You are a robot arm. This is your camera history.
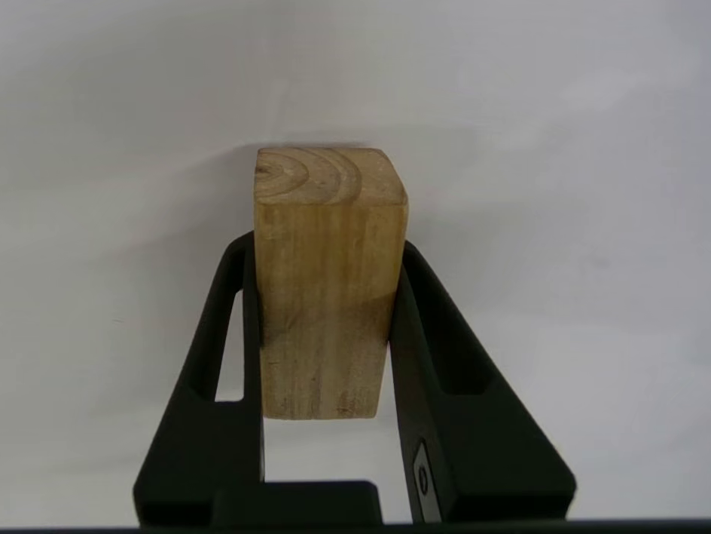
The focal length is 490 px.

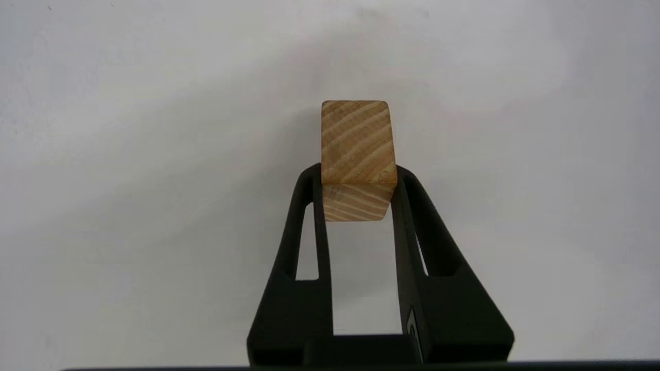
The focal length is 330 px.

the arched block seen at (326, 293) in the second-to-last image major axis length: 7.0 centimeters
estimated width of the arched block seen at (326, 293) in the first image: 3.0 centimeters
